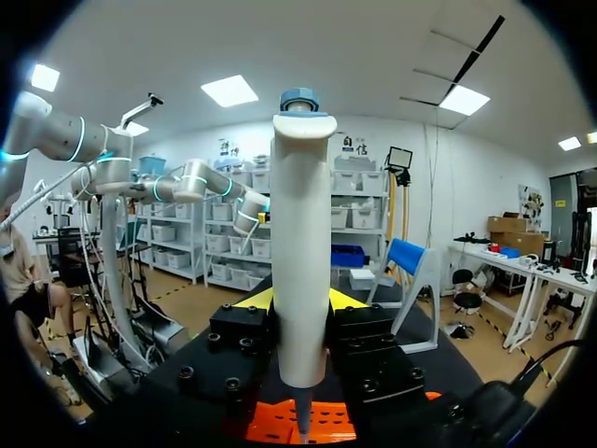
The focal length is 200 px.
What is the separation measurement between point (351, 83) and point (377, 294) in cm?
221.0

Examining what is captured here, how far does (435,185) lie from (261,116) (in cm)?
290.4

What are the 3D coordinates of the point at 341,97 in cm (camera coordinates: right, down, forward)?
(51.3, -158.1, 220.3)

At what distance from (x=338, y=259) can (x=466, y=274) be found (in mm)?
1457

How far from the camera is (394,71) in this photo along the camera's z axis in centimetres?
148.3

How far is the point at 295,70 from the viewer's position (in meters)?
1.700

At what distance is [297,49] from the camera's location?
135.9 centimetres

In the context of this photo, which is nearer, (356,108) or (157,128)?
(356,108)

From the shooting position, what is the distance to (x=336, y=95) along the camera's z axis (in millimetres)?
2170

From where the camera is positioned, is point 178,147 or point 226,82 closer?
point 226,82

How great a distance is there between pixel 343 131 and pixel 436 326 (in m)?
2.817

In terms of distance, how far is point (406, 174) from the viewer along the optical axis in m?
2.028

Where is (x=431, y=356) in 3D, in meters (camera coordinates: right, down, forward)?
(0.318, 0.341, 0.316)

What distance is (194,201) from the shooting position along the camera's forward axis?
29.72 inches

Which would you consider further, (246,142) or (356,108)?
(246,142)

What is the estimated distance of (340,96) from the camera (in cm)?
217.8

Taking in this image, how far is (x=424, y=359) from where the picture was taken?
1.019ft
